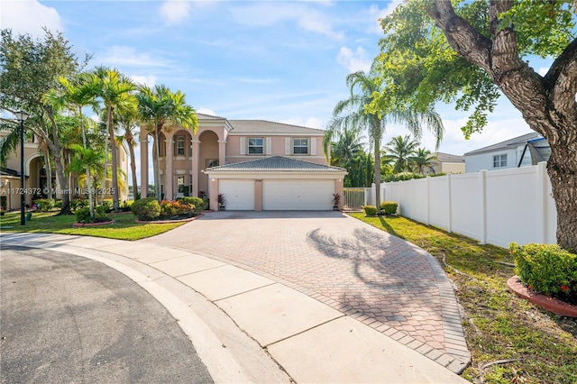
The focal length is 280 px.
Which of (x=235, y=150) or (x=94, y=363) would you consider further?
(x=235, y=150)

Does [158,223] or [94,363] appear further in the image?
[158,223]

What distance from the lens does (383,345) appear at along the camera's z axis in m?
3.22

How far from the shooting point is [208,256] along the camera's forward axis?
761 centimetres

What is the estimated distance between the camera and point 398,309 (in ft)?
13.7

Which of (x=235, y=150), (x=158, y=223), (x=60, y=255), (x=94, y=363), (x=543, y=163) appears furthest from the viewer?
(x=235, y=150)

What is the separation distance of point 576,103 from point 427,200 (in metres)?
8.72

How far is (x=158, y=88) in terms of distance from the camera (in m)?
18.2

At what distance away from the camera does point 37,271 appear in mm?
6508

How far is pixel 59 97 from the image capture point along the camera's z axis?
45.4 ft

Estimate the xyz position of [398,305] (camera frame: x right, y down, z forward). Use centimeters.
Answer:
(172, 178, 433)

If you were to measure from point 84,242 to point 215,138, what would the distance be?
1750 cm

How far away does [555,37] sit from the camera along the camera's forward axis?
8.03 m

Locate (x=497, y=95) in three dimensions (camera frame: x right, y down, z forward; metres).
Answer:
(6.83, -3.17, 9.02)

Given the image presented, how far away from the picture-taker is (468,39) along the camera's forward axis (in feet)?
19.1

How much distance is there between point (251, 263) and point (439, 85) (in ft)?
27.0

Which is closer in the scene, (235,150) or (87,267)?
(87,267)

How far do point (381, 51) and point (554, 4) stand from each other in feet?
23.6

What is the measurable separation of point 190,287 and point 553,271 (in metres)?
6.02

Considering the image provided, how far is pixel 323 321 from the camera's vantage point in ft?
12.6

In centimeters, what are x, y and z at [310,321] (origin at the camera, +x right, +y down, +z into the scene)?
(31, 180, 383)

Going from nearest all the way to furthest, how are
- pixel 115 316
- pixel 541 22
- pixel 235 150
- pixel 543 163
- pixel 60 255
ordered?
1. pixel 115 316
2. pixel 541 22
3. pixel 543 163
4. pixel 60 255
5. pixel 235 150

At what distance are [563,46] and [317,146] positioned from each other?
19.0 metres
